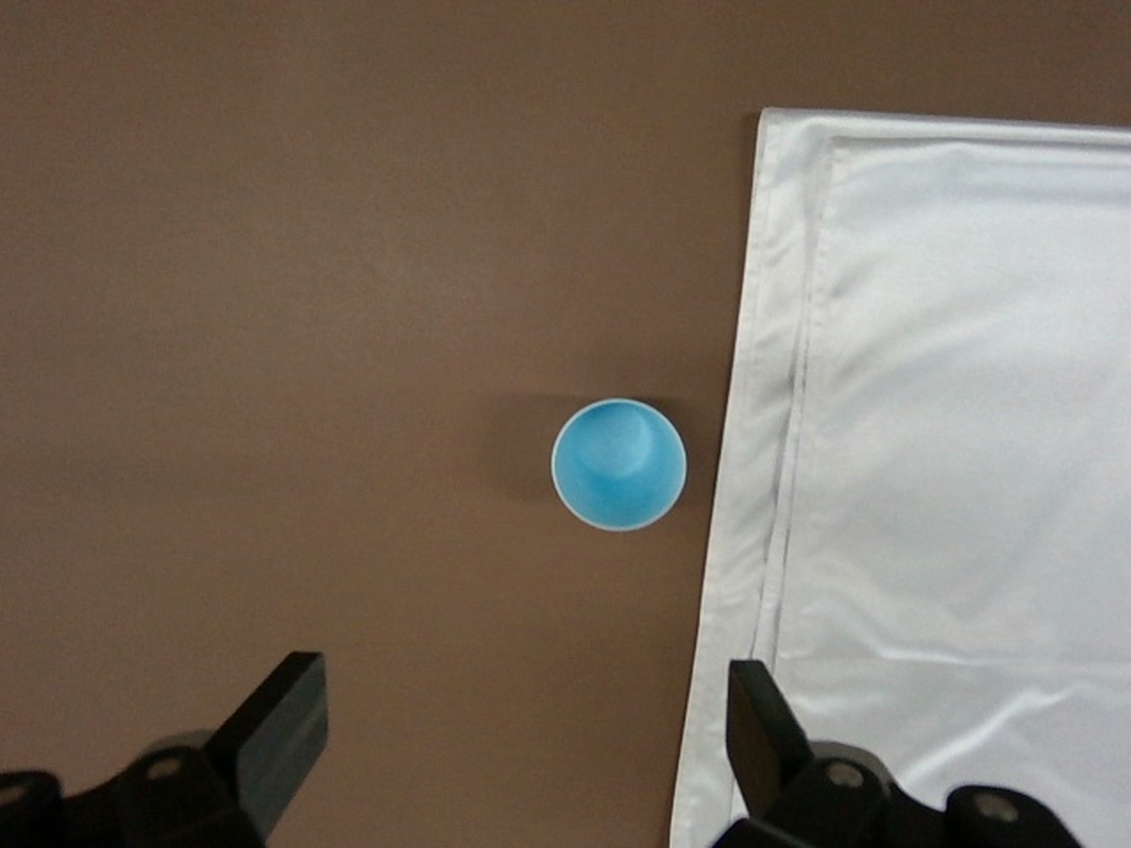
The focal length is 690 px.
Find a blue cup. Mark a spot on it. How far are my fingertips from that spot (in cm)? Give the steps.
Where the fingertips would meet: pixel (528, 690), depth ≈ 16.4 cm
Blue cup: pixel (619, 463), depth ≈ 47.2 cm
Forward = object depth - fingertip depth = 47.2 - 16.4 = 30.8 cm
Right of the fingertips ≈ 4.3 cm
Down from the fingertips ≈ -4.0 cm
Distance = √(forward² + right² + down²) = √(30.8² + 4.3² + (-4.0)²) = 31.4 cm
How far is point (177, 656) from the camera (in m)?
0.51
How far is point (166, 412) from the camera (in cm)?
47.8
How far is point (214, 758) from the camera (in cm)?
11.4
